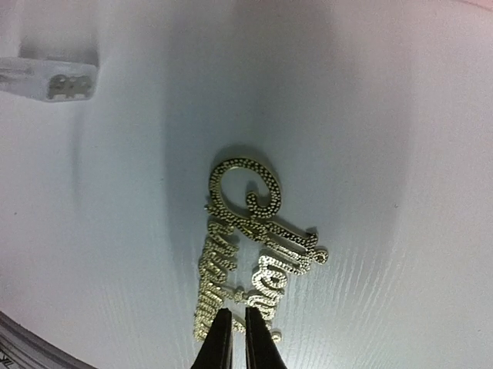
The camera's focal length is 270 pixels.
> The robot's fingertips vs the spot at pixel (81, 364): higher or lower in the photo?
higher
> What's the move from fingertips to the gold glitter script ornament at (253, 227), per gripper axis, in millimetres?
right: 6 mm, up: 19 mm and forward: 36 mm
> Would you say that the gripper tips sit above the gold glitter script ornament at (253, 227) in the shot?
no
